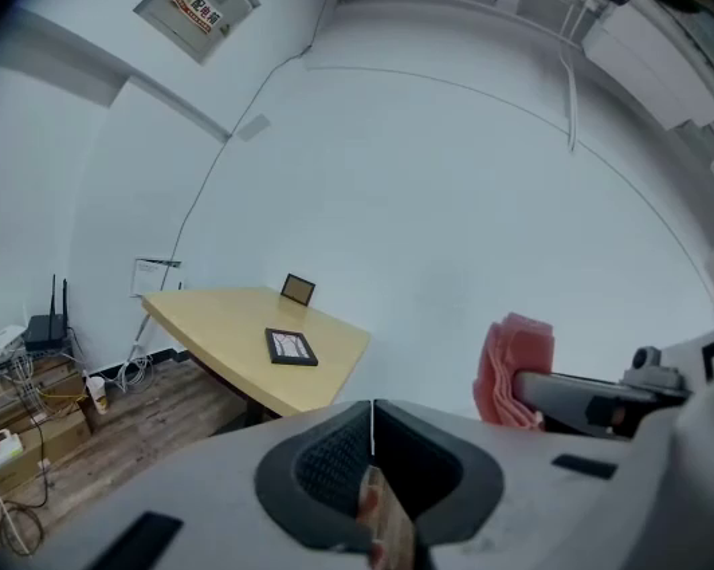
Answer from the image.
1. From where the camera sits, does the spot at [251, 354] lie nearer than the spot at [361, 317]?
Yep
2. Now determine: the spot at [470, 164] or the spot at [208, 256], which is farther from the camera? Reply in plain English.
It would be the spot at [208, 256].
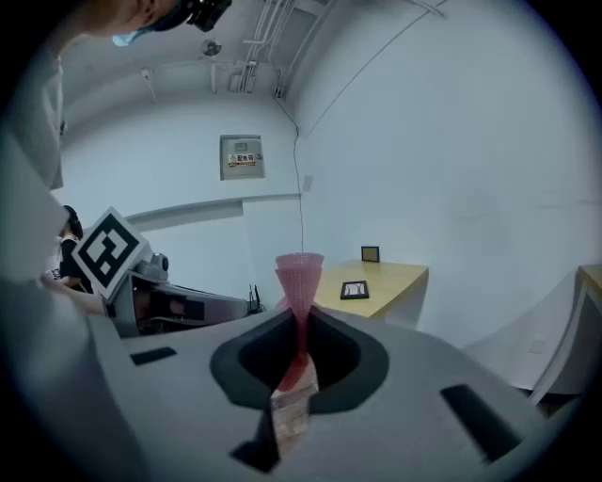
3. From where the camera sits, does the spot at [315, 136] lie nearer than the spot at [351, 232]?
Nope
4. Now determine: the spot at [372, 230] or the spot at [259, 160], which is farther from the camera? Reply in plain English.
It would be the spot at [259, 160].
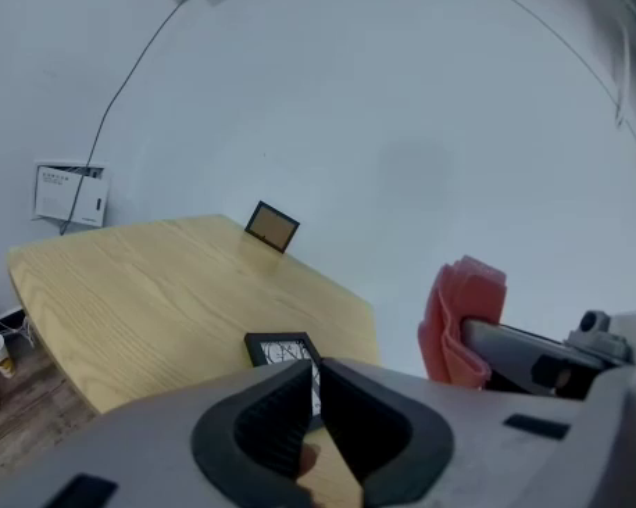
5. From where the camera sits, does the spot at [329, 222] lie nearer than the spot at [490, 365]?
Nope
6. Now determine: the spot at [477, 378] or the spot at [421, 228], which is farther from the camera? Reply in plain English.
It would be the spot at [421, 228].
